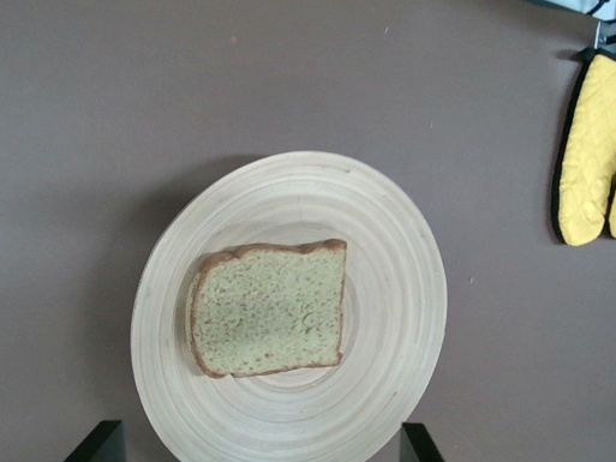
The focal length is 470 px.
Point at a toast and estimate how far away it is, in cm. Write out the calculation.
Position in the image: (267, 309)
Opposite edges: (265, 244), (273, 374)
Size in pixels = sqrt((273 - 265)^2 + (374 - 244)^2) = 130 px
True size: about 11.3 cm
Distance from the camera = focal length * true size / size in pixels = 470 * 11.3 / 130 = 40.9 cm
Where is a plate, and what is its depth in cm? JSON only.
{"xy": [396, 282], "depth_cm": 45.3}
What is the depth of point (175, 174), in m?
0.375
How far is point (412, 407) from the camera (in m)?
0.467
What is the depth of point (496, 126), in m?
0.517
